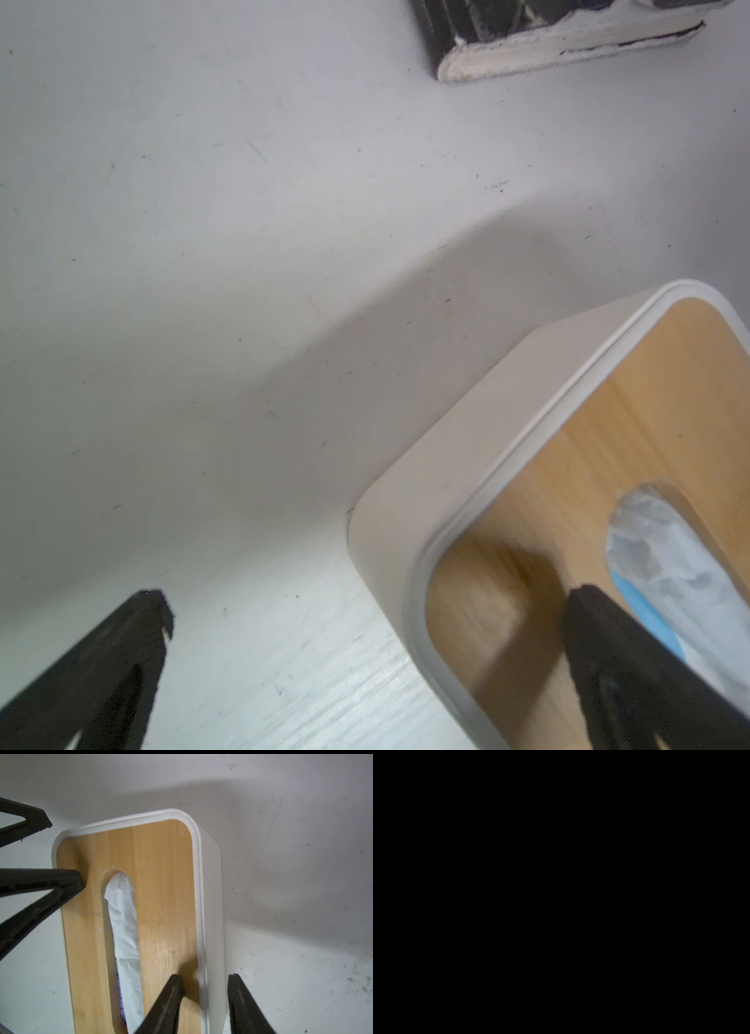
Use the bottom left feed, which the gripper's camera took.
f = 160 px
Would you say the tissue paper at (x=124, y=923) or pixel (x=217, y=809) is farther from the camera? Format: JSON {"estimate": "pixel (x=217, y=809)"}
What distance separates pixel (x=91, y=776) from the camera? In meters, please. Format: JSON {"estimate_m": 0.190}
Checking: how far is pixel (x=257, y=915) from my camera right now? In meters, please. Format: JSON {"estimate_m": 0.132}
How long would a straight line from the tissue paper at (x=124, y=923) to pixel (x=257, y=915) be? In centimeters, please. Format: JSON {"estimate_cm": 10.7}
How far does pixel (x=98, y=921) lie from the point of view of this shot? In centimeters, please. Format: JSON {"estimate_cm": 12.0}
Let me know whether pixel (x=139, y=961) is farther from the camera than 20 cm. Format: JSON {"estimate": false}
